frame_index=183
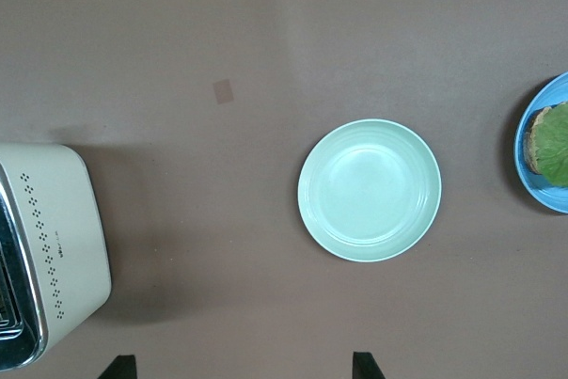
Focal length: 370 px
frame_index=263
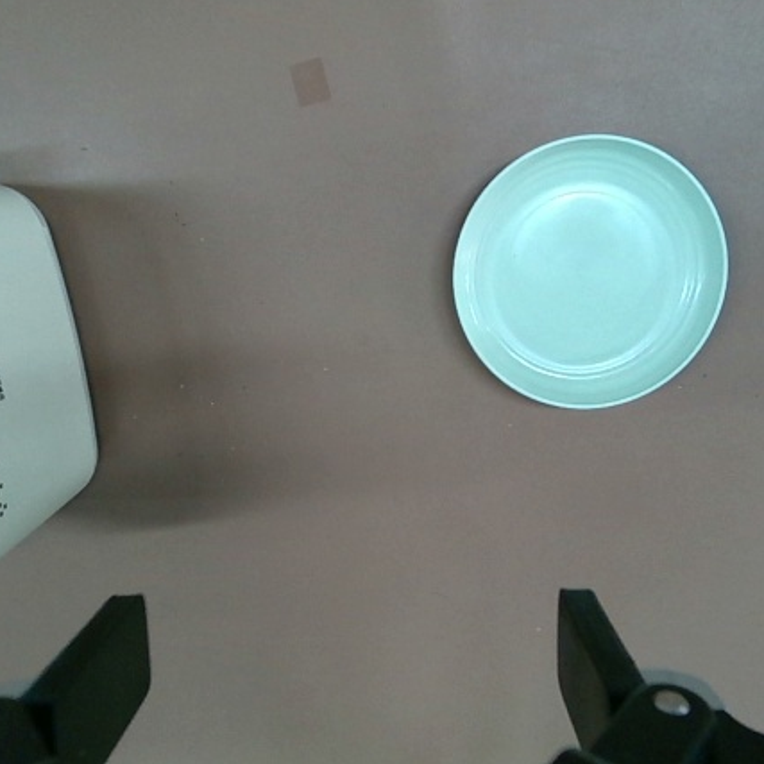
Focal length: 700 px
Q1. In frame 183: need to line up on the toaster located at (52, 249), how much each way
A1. left by 23.7 cm and up by 1.1 cm

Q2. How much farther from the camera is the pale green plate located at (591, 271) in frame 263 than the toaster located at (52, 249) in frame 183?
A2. 10.9 cm

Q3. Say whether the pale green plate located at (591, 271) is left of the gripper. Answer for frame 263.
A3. no

